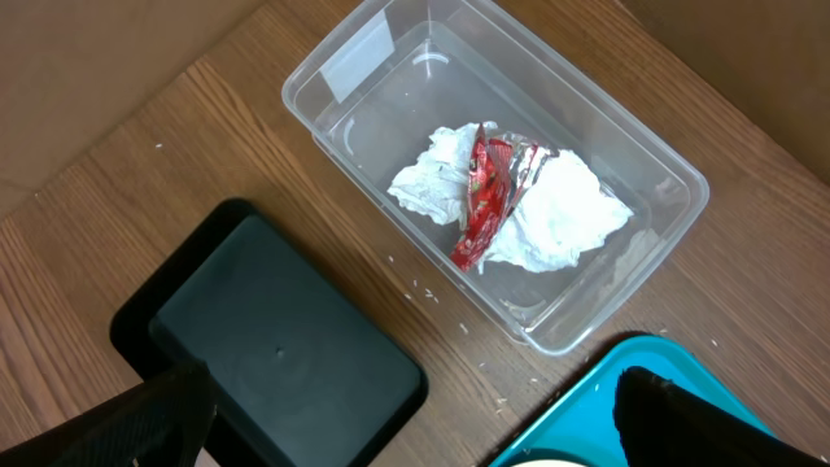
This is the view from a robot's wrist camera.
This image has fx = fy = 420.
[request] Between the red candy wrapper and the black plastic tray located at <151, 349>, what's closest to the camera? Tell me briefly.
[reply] The red candy wrapper sits closer.
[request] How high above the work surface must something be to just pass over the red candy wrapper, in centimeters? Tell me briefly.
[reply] It reaches 8.1 cm.
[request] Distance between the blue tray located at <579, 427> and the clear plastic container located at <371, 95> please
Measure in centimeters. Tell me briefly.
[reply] Roughly 39.3 cm.
